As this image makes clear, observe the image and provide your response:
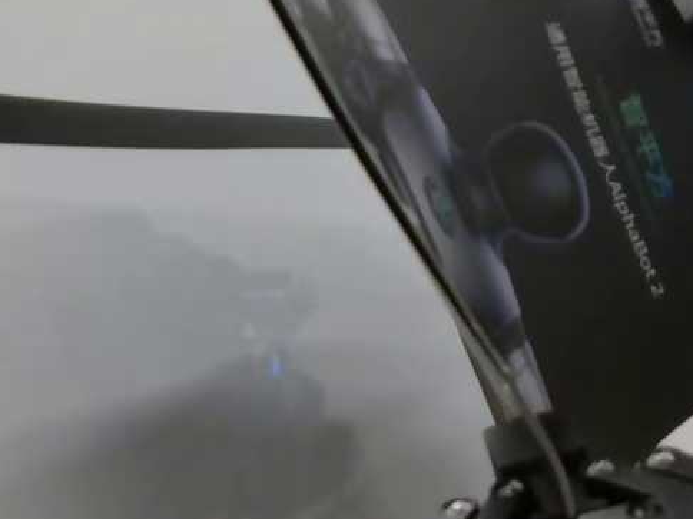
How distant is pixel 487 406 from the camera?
42.2cm

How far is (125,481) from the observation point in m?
0.234

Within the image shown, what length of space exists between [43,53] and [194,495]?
14.2cm

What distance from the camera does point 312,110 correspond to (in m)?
0.387

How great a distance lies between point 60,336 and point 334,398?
120 millimetres

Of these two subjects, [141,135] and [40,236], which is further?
[141,135]

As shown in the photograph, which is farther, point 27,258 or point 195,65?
point 195,65

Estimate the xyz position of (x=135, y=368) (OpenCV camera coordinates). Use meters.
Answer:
(-0.062, 0.032, 0.252)

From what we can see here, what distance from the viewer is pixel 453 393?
0.398 meters

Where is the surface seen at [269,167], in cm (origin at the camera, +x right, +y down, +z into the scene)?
(-3.1, -3.7, 34.5)

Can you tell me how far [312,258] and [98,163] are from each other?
0.105 m

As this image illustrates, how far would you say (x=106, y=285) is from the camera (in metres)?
0.255

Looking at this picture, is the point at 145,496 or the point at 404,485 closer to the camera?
the point at 145,496

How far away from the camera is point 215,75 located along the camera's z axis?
335mm

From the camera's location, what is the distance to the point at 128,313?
25.7 cm

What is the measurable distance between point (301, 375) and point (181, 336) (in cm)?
5.8

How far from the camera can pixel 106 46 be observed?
29.0 centimetres

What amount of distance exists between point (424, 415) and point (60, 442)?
0.185 metres

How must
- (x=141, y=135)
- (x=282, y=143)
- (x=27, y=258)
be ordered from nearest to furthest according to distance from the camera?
(x=27, y=258) → (x=141, y=135) → (x=282, y=143)

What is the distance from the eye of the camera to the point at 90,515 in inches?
8.74

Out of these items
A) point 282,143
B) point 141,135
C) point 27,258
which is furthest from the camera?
point 282,143

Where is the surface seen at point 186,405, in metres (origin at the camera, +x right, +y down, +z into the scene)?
(-0.049, 0.045, 0.263)

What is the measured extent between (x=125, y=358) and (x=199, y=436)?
0.113 feet
